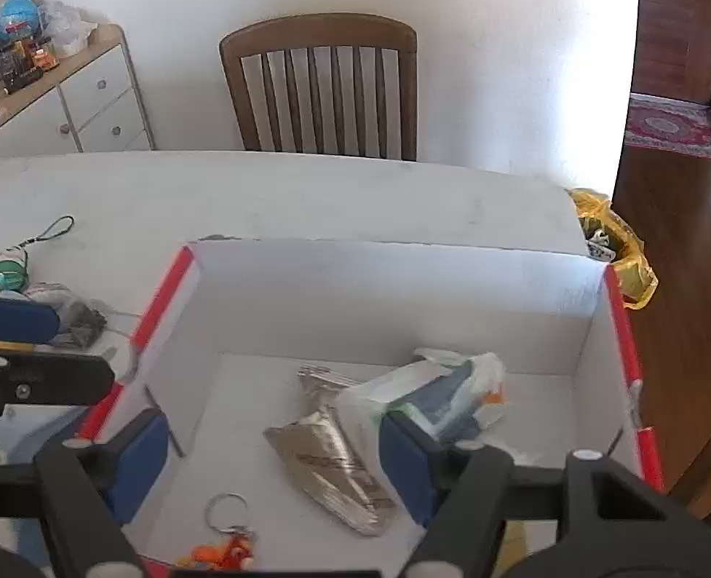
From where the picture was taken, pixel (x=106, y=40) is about 122 cm away.
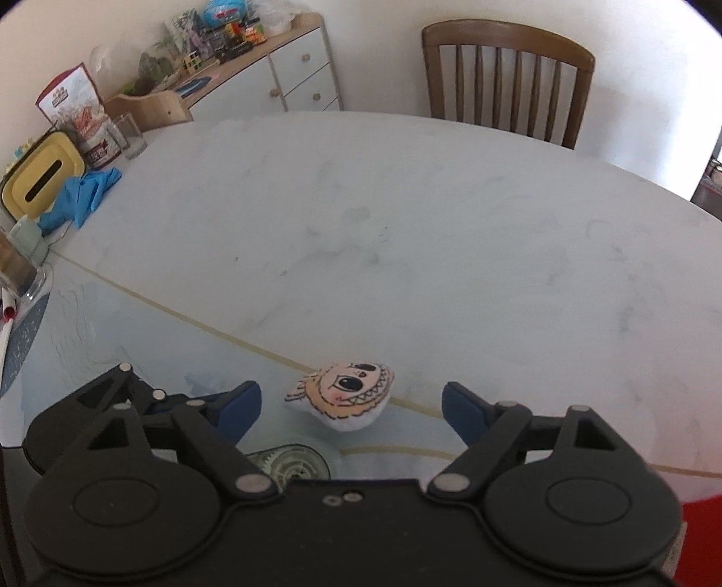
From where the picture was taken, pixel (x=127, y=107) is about 49 cm away.
